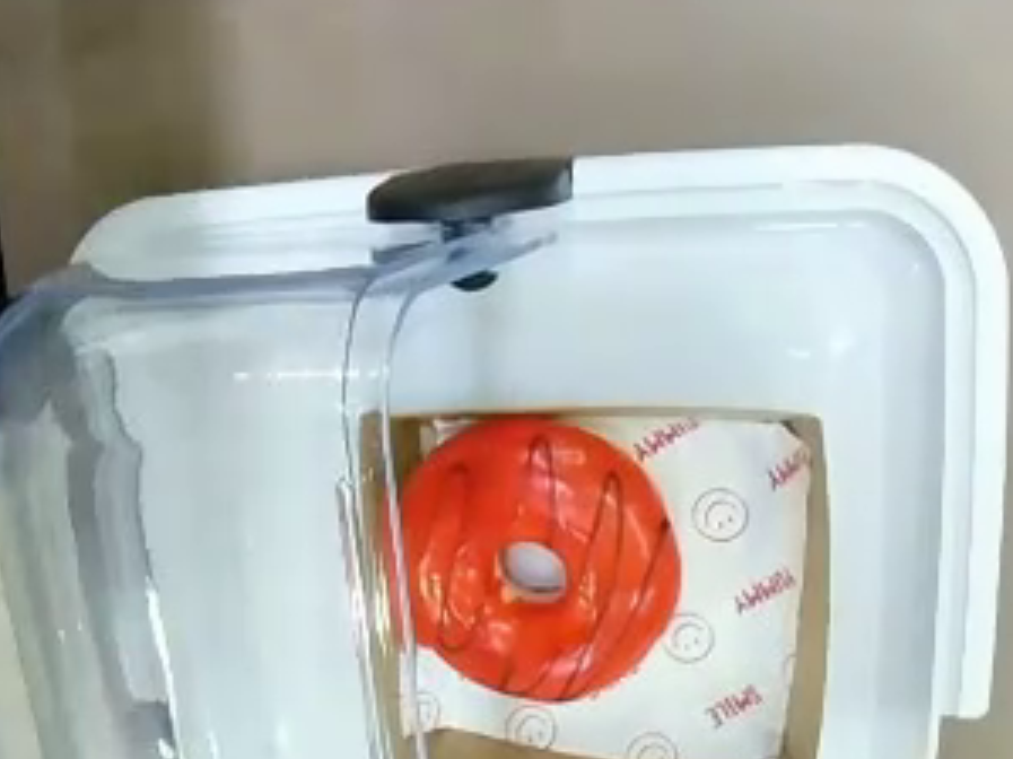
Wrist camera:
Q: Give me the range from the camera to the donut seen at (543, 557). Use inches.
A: It's about 14.9 in away.
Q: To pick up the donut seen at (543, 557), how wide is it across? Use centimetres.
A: Somewhere near 8.5 cm.
